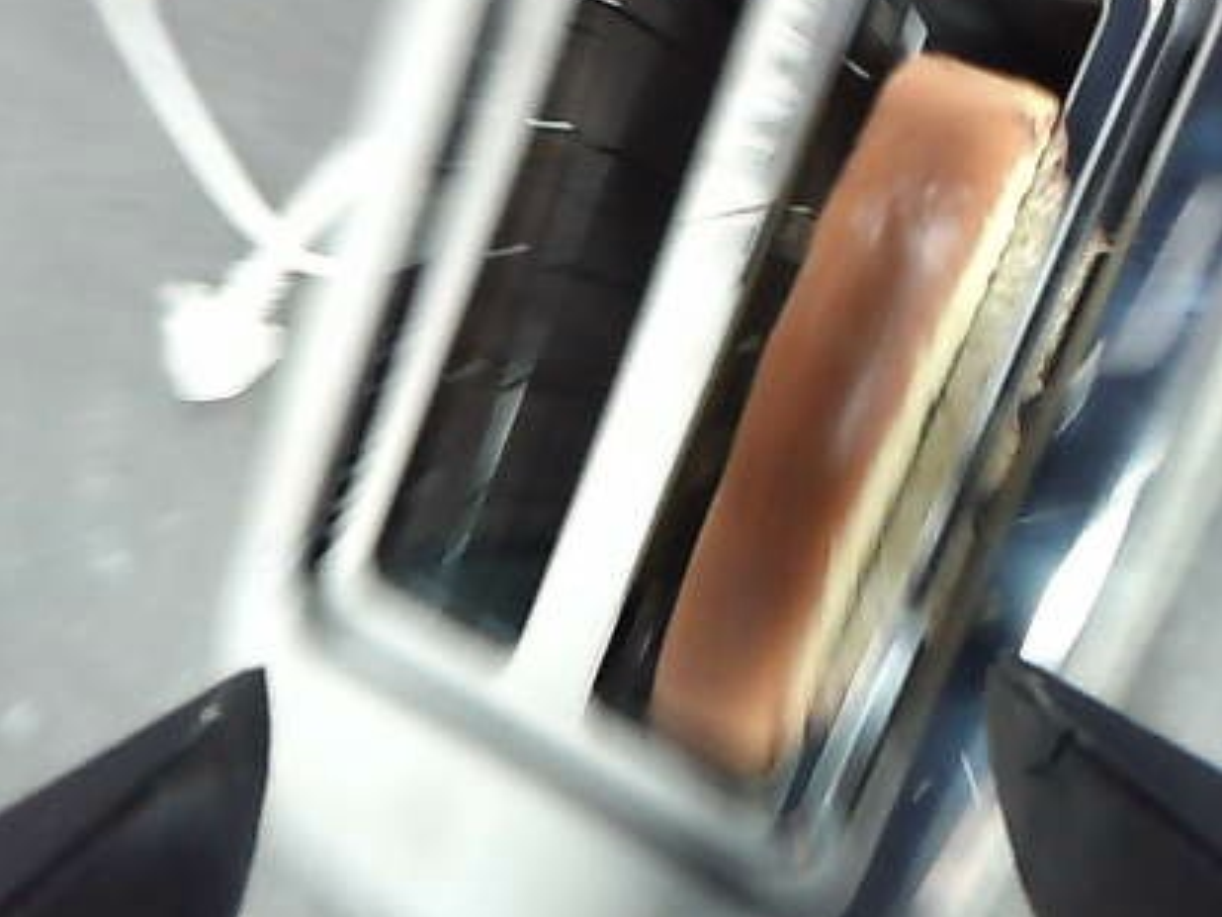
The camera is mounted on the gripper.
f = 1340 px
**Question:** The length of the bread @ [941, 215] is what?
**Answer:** 11.5 centimetres.

